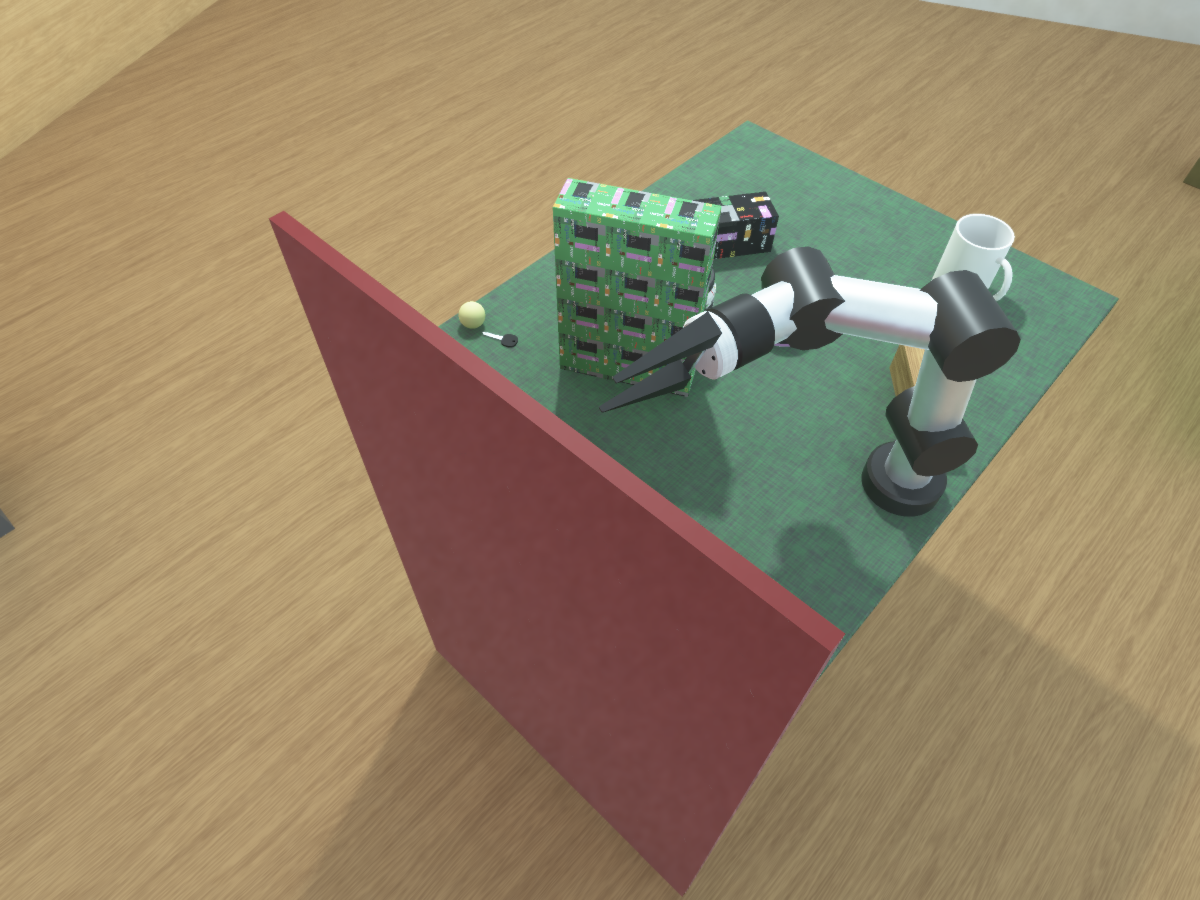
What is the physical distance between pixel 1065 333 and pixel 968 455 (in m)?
0.437

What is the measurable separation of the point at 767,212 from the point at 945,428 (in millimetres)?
526

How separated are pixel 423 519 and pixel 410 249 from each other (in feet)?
5.752

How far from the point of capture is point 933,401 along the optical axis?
0.873 m

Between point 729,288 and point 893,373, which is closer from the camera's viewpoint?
point 893,373

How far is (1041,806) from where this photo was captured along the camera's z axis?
169.5 centimetres

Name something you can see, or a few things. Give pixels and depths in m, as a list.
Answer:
- mug (977,256): 1.176 m
- key (504,339): 1.197 m

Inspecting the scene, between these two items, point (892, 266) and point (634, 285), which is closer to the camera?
point (634, 285)

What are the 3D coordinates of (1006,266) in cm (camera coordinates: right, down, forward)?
(59.2, -26.7, 116.8)

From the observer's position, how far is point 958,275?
0.800 m

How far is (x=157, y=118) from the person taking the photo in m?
3.215

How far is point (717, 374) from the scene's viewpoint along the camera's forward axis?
0.825 metres

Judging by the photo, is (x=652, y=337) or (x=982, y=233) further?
(x=982, y=233)

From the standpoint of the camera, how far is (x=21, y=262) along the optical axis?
2.692 m

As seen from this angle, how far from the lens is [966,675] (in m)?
1.864

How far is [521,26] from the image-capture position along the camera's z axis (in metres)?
3.696

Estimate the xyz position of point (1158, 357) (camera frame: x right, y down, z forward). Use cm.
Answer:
(172.6, -28.6, 247.9)

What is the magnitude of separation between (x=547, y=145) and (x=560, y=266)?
2329 mm
